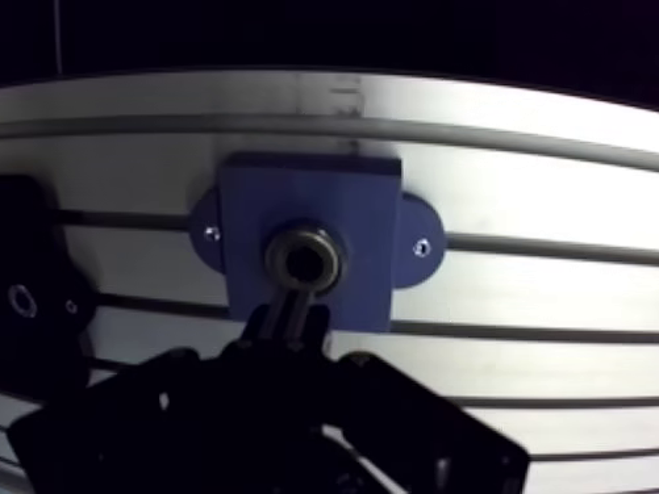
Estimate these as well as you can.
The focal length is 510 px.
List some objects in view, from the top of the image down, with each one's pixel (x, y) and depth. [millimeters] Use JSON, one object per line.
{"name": "metal screw", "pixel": [212, 234], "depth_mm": 226}
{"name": "blue mounting block", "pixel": [387, 238], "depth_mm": 206}
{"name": "metal screw", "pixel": [422, 247], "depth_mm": 228}
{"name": "metal ring", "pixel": [21, 300], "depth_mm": 249}

